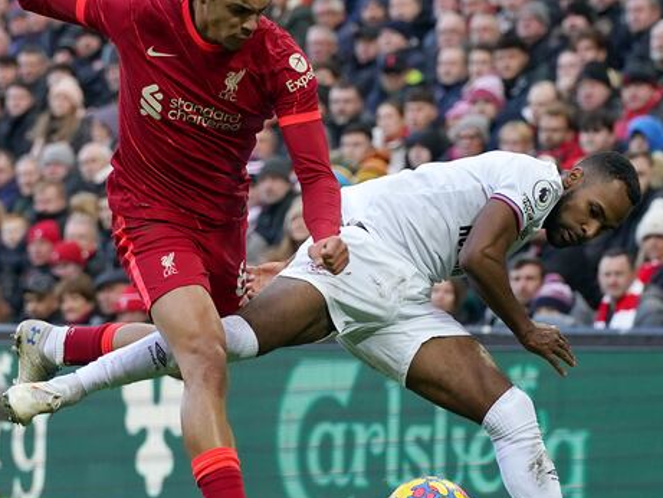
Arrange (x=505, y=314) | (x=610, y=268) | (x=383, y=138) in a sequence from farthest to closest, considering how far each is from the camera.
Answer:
1. (x=383, y=138)
2. (x=610, y=268)
3. (x=505, y=314)

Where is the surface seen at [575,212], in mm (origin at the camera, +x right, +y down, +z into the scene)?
(956, -143, 7988)

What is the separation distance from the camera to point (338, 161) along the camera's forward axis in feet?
51.9

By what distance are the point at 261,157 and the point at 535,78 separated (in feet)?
8.14

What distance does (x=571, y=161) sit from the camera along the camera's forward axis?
47.1 ft

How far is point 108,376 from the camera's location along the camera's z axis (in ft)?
27.4

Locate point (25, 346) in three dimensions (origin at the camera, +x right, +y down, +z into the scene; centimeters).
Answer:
(-134, 42, 892)

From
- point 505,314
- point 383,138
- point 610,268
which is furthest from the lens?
point 383,138

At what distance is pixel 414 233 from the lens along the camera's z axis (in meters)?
8.23

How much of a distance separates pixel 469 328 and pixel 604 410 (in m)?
1.11

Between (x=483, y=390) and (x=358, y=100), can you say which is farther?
(x=358, y=100)

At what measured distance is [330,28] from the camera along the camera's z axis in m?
18.7

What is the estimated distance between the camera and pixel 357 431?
43.6 ft

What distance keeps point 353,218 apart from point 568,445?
4665 millimetres

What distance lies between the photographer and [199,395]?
7.40m

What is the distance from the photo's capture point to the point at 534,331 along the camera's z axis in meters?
7.76

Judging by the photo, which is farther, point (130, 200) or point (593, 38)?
point (593, 38)

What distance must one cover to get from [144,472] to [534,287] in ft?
9.87

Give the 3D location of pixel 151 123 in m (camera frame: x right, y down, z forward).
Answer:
(-0.71, -0.49, 8.01)

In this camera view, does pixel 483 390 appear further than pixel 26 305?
No

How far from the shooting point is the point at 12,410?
322 inches

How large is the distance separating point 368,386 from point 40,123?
7.28m

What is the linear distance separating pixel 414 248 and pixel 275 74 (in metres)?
0.97
